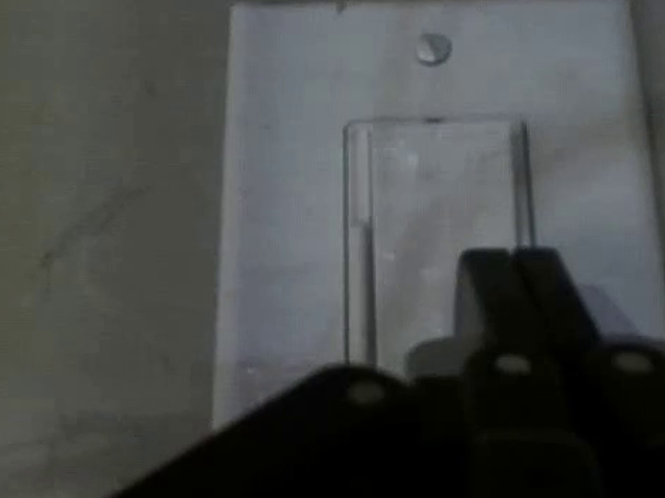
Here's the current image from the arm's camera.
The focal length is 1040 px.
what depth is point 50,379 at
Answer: about 18.8 cm
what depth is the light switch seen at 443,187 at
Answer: about 19.5 cm
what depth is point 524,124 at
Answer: about 20.0 cm
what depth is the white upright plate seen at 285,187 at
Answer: about 19.8 cm
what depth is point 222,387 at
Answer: about 18.4 cm
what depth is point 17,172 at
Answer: about 20.4 cm
